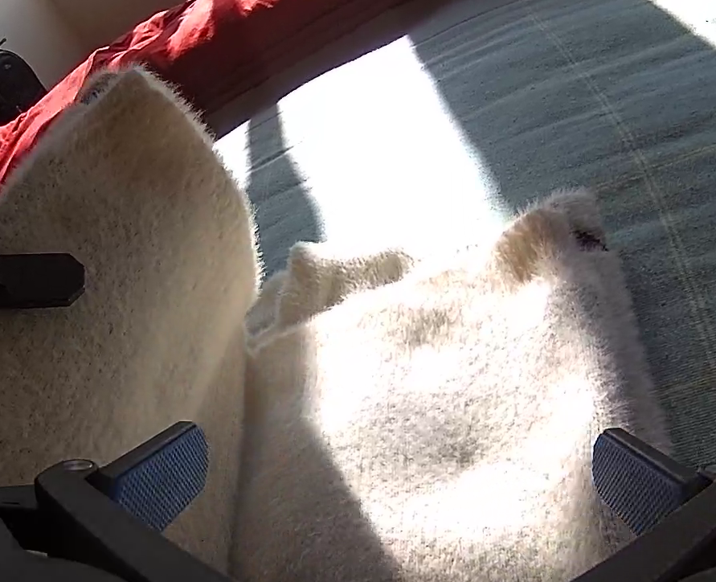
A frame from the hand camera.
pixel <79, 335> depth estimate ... 20cm
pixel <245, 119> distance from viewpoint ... 77cm
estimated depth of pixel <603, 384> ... 22cm
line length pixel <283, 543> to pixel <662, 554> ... 23cm
